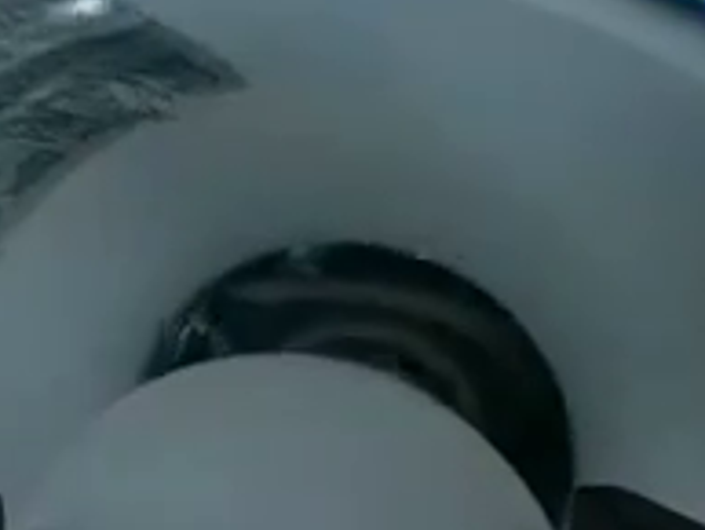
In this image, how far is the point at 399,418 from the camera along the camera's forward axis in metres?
0.112

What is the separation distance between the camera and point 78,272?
0.129 metres

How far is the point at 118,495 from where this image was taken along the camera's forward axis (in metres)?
0.109

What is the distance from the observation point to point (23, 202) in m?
0.117

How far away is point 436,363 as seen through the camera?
0.470ft

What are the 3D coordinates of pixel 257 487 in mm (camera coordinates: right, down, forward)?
(-9, 21, 110)

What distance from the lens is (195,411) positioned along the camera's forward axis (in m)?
0.111

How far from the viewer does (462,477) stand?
0.111 m

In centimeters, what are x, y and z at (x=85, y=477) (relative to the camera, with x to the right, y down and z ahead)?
(-2.5, 2.0, 11.0)

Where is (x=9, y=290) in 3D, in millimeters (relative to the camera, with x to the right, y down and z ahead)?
(-37, 3, 124)

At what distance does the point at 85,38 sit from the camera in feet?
0.312

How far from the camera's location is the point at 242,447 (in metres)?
0.111
